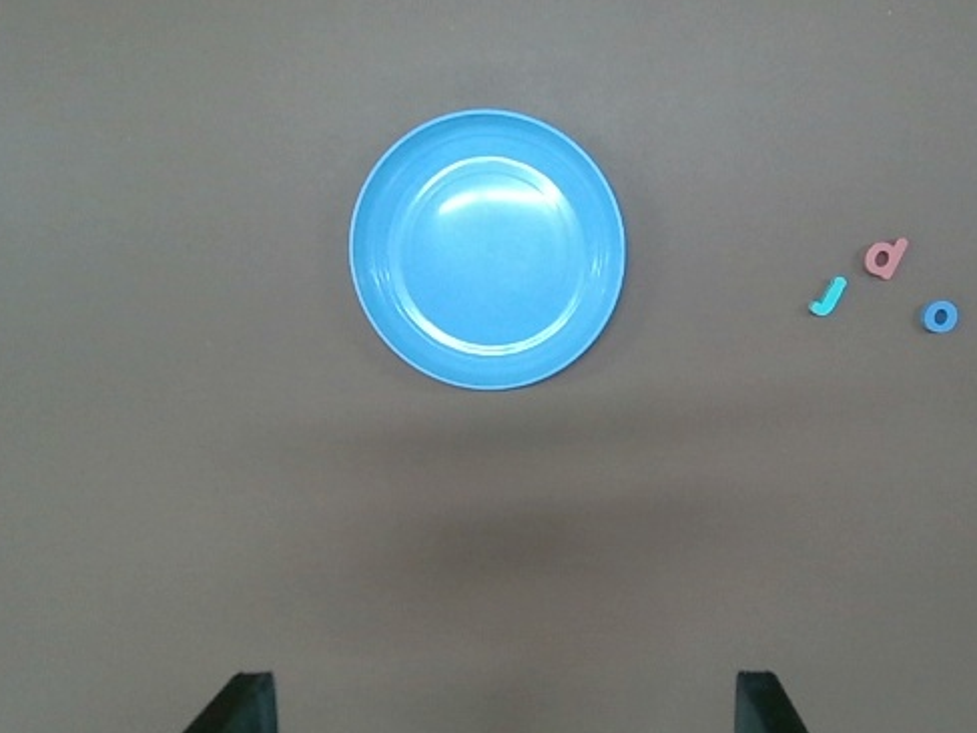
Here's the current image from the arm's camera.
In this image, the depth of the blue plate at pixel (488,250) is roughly 575 mm.
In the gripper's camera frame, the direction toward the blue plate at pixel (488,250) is up.
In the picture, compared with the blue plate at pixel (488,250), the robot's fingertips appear lower.
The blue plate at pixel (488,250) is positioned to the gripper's left.
